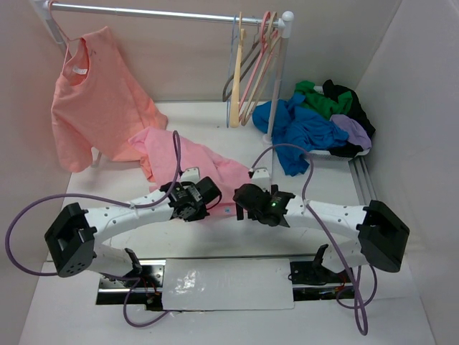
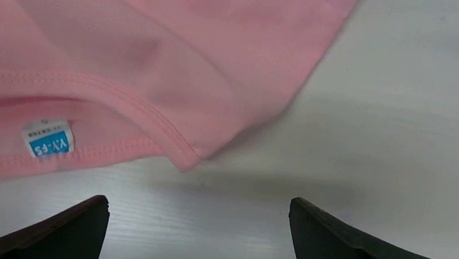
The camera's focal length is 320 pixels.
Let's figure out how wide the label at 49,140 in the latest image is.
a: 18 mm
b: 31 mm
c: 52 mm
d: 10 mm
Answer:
b
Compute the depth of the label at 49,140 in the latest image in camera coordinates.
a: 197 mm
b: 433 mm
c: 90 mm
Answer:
a
